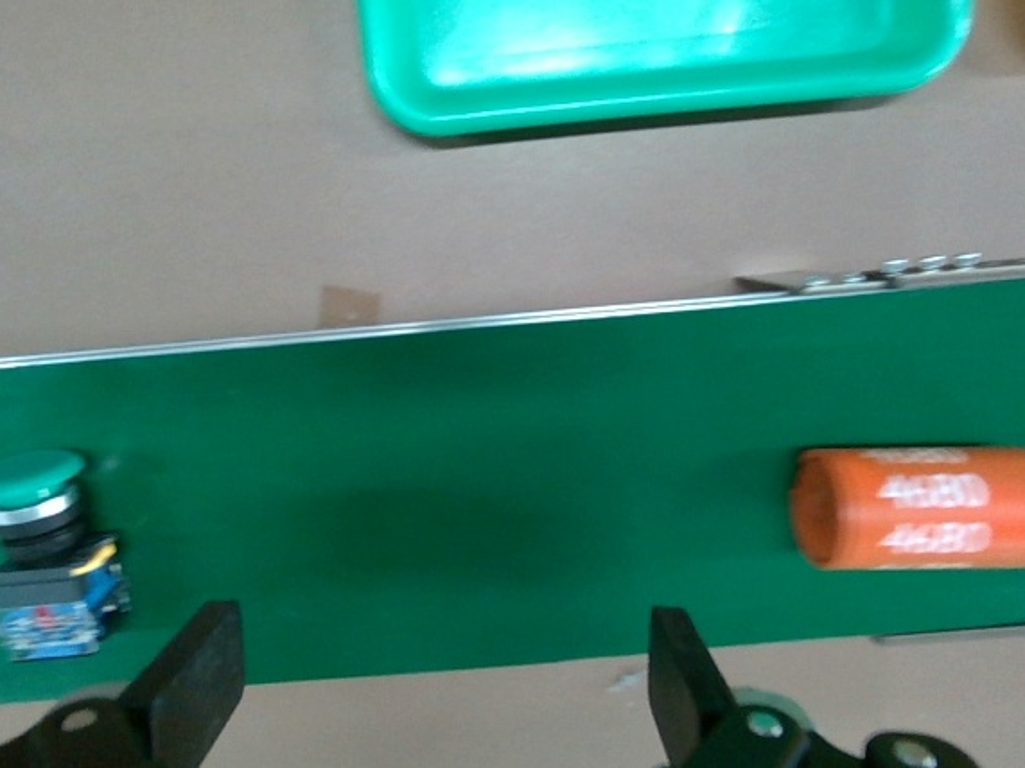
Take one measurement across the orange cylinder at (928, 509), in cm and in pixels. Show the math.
Physical size ≈ 4.5 cm
Endpoints: (928, 449), (928, 567)
Size in the image = 567 − 449 = 118 px
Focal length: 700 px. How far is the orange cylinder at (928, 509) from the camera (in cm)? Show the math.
Depth = focal length × physical size ÷ size in the image = 700 × 4.5 ÷ 118 = 26.7 cm
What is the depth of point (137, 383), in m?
0.27
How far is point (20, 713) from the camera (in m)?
0.39
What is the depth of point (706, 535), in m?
0.29
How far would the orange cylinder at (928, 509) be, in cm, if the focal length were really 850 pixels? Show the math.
Depth = focal length × physical size ÷ size in the image = 850 × 4.5 ÷ 118 = 32.4 cm
